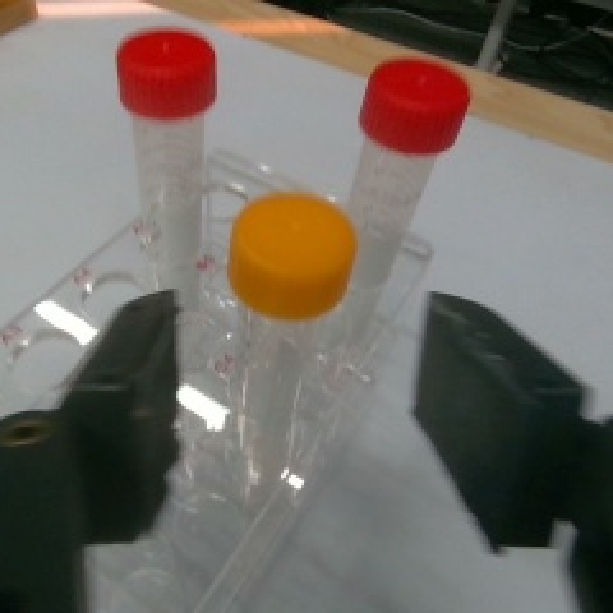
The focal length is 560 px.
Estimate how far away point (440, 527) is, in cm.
17.9
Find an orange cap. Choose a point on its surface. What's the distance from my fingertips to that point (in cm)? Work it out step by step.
Where the fingertips would meet: pixel (288, 338), depth: about 11.2 cm
Orange cap: pixel (292, 236), depth: about 8.9 cm
Forward = object depth - fingertip depth = 8.9 - 11.2 = -2.3 cm
Right of the fingertips: about -0.1 cm
Down from the fingertips: about -1.8 cm
Total distance = sqrt(forward^2 + right^2 + down^2) = sqrt((-2.3)^2 + (-0.1)^2 + (-1.8)^2) = 2.9 cm
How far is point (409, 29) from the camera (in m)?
1.749
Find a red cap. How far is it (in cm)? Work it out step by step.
Pixel: (164, 57)
Opposite edges: (118, 74), (213, 74)
Apparent size = 213 - 118 = 95 px
Real size: about 1.9 cm
Distance = focal length * real size / apparent size = 560 * 1.9 / 95 = 11.2 cm
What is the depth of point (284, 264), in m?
0.086
